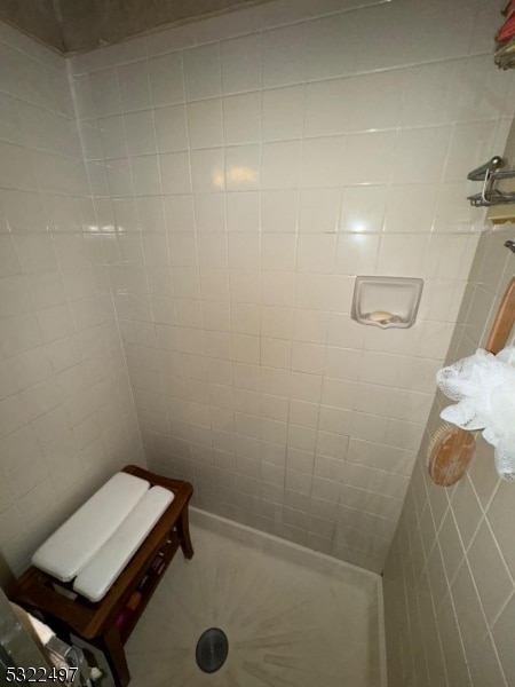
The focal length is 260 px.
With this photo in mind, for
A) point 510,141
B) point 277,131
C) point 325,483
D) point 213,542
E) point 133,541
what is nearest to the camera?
point 510,141

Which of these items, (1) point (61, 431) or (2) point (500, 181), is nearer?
(2) point (500, 181)

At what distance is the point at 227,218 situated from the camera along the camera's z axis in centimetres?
94

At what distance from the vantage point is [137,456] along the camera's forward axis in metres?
1.53

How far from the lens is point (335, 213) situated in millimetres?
836

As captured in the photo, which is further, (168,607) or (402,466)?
(168,607)

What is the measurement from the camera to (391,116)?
2.35ft

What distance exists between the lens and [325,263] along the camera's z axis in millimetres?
895

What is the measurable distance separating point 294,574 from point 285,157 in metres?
1.89

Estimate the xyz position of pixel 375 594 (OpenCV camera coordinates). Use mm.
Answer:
(572, 1213, 1272)

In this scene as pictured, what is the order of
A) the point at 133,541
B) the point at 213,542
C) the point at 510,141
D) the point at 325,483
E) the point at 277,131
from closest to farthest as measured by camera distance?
the point at 510,141 → the point at 277,131 → the point at 133,541 → the point at 325,483 → the point at 213,542

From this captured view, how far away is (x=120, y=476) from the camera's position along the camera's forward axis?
1245mm

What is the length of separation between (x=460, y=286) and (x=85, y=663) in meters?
1.25

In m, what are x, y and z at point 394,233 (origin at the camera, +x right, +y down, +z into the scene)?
(0.42, -0.34, 0.81)

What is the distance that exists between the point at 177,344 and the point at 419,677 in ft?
4.42

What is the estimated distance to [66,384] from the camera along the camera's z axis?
42.6 inches

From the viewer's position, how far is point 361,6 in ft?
2.17

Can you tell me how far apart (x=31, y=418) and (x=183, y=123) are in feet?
3.83

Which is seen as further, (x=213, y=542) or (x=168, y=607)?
(x=213, y=542)

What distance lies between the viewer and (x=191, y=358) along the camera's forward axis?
1.22 meters

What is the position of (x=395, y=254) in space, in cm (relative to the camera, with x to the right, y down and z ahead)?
(43, -28, 82)

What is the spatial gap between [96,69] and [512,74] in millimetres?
1241

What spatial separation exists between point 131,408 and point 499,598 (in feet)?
4.88
